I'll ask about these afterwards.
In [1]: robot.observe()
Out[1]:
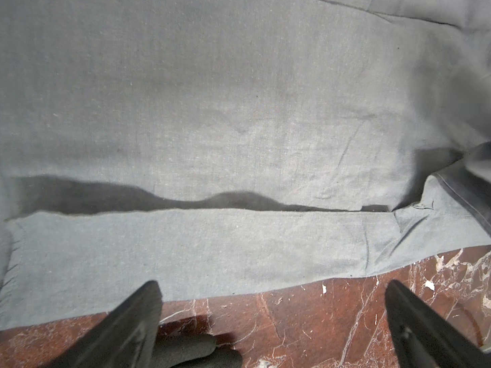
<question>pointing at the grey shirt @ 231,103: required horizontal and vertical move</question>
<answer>32 millimeters left and 47 millimeters up</answer>
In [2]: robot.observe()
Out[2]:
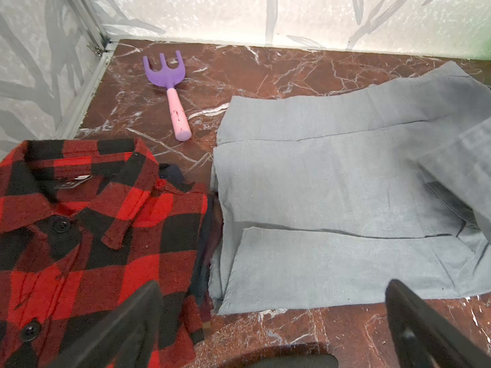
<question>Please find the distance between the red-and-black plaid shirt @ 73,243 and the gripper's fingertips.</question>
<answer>242 millimeters</answer>
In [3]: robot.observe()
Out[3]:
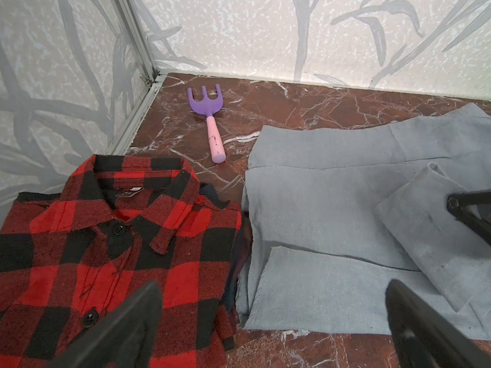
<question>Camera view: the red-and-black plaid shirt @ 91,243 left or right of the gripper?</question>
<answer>left</answer>
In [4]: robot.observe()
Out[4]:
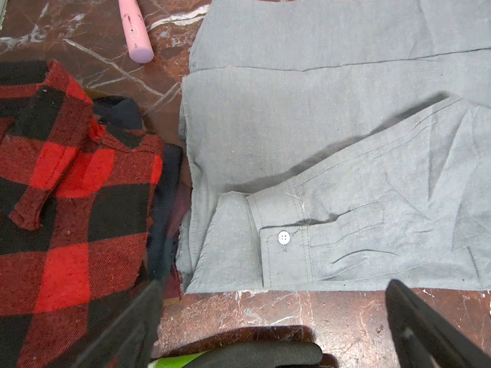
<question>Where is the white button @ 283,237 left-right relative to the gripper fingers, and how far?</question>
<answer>13 millimeters right</answer>
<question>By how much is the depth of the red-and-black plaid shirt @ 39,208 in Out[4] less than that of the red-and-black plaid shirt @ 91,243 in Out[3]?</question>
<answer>84 millimeters</answer>
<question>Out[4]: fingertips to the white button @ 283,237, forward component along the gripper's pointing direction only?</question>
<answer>114 millimeters</answer>
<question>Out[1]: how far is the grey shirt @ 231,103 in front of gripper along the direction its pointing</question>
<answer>122 millimeters</answer>
